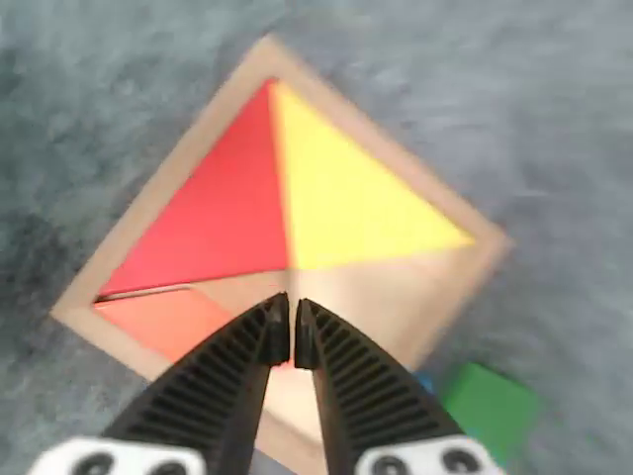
- Of the surface at (305, 225) and the surface at (346, 323), which one is farther from the camera?
- The surface at (305, 225)
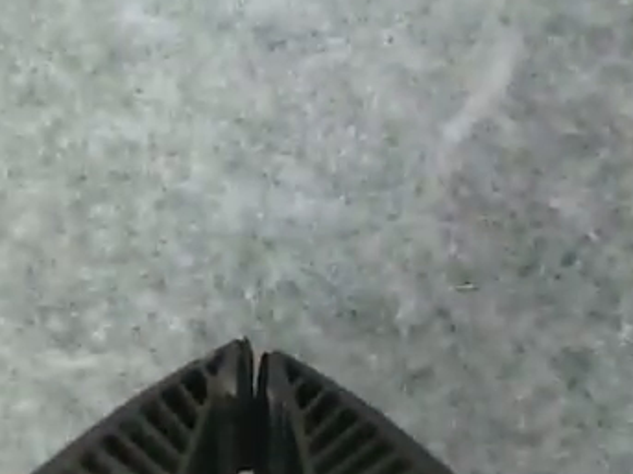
- Of the surface at (98, 445) and the surface at (174, 270), which one is farther from the camera?
- The surface at (174, 270)
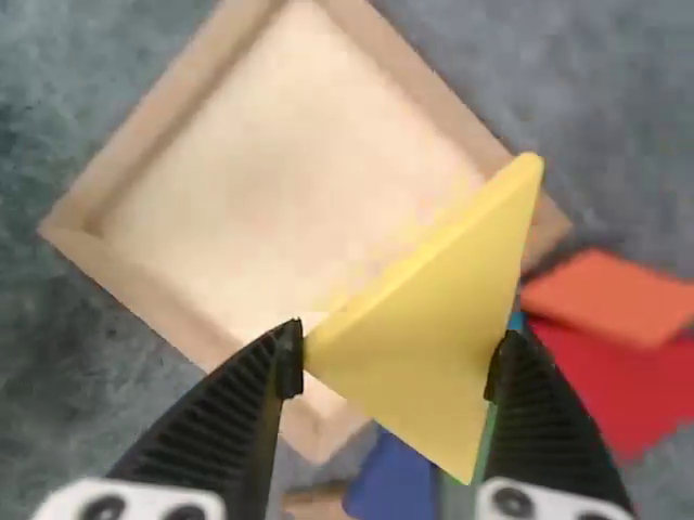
- Of the surface at (246, 388) and the surface at (691, 438), which one is farther from the camera?
- The surface at (691, 438)
